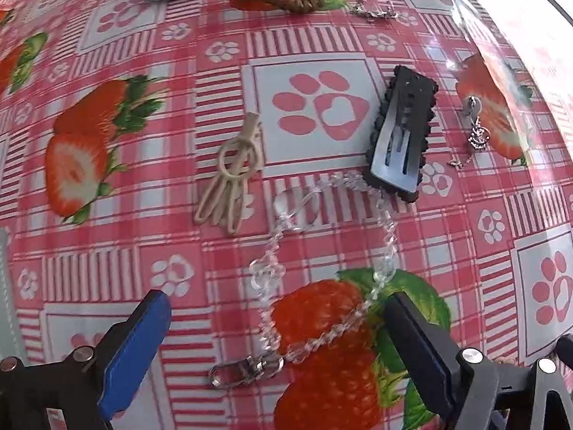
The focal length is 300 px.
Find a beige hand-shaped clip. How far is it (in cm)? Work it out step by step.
Position in the image: (232, 177)
Edges: (214, 225), (256, 112)
Span in the image = √((256 − 214)² + (225 − 112)²) = 121 px
Actual span ≈ 5.5 cm
Distance = focal length × actual span / span in the image = 300 × 5.5 / 121 = 13.6 cm
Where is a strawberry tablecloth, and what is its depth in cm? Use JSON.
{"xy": [177, 87], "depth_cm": 14.6}
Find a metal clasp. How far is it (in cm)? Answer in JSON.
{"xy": [242, 369], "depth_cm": 11.0}
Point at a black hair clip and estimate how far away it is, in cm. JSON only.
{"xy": [402, 135], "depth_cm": 12.8}
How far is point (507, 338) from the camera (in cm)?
10.7
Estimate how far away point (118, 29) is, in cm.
16.4
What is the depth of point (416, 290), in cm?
11.7
